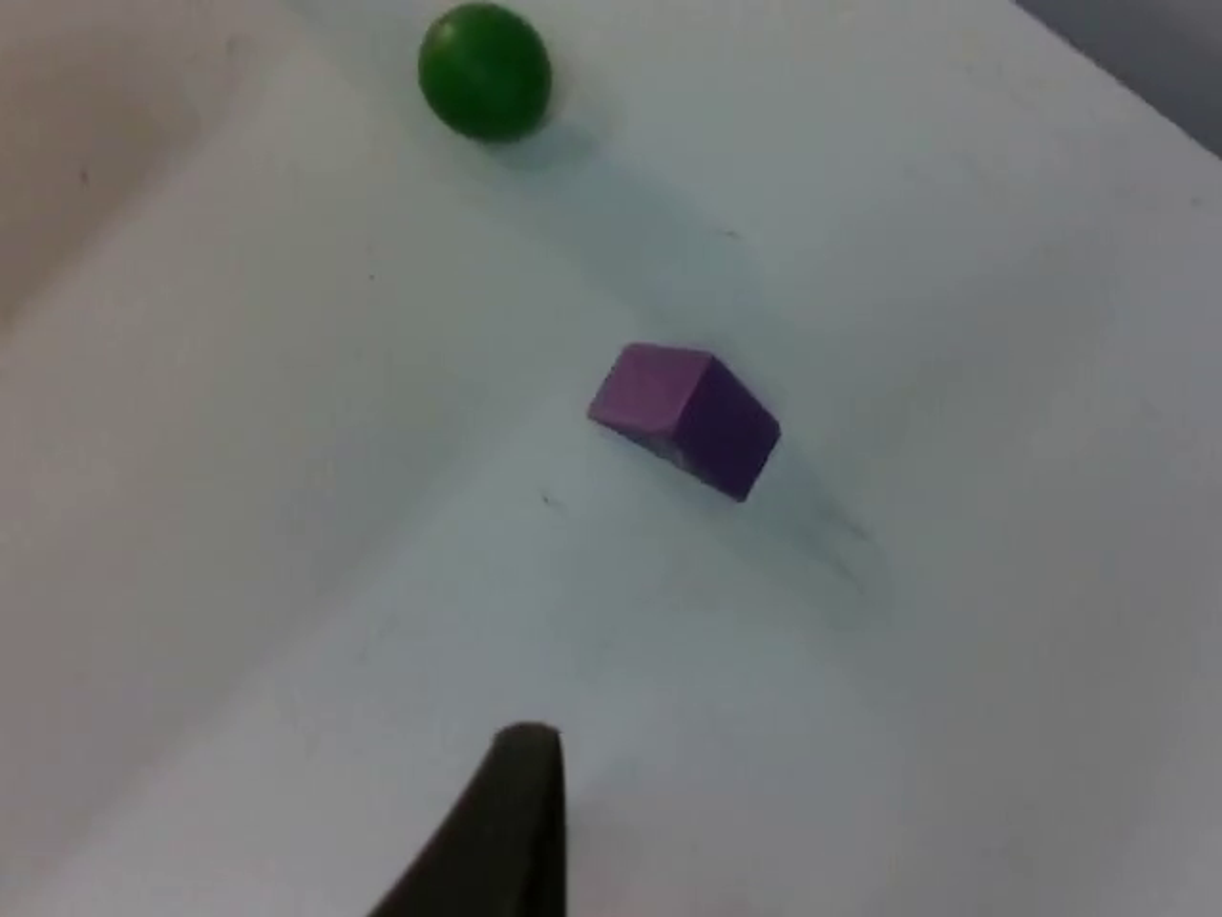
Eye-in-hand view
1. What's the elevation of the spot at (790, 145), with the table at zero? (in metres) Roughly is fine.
Its height is 0.00 m.
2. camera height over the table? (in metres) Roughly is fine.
The camera is at 0.37 m.
